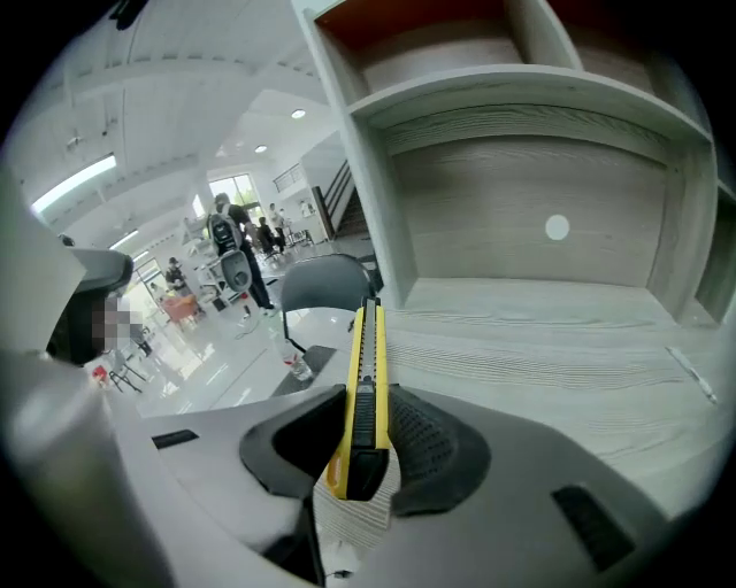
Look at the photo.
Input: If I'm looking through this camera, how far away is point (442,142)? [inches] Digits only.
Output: 9.0
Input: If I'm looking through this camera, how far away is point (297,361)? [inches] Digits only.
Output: 23.5
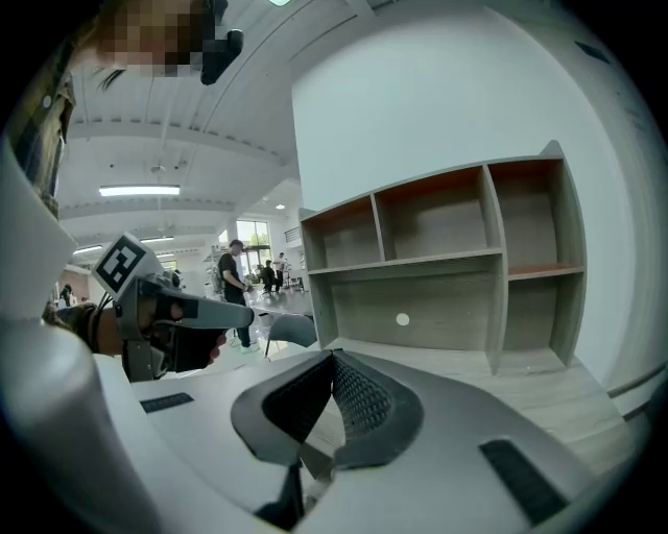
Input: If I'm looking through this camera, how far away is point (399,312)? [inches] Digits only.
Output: 21.5
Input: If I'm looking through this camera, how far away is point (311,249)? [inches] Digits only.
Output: 24.8
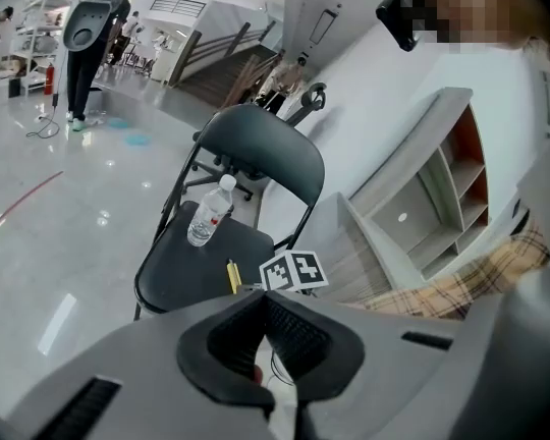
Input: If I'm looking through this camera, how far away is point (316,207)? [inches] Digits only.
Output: 24.8
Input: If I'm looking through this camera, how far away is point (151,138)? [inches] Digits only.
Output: 45.9
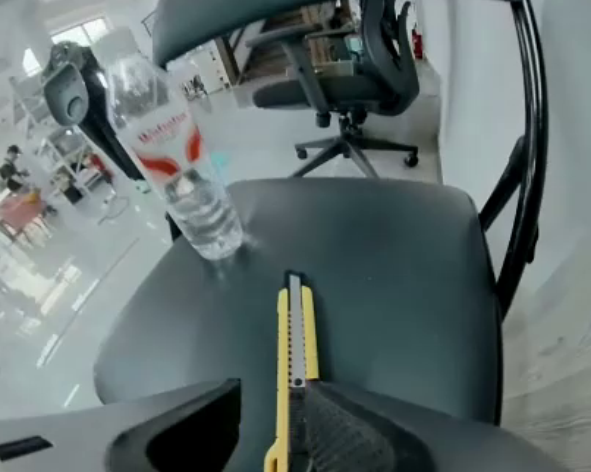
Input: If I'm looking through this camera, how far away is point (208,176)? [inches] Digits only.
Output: 7.1
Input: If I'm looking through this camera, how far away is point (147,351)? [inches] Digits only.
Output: 6.5
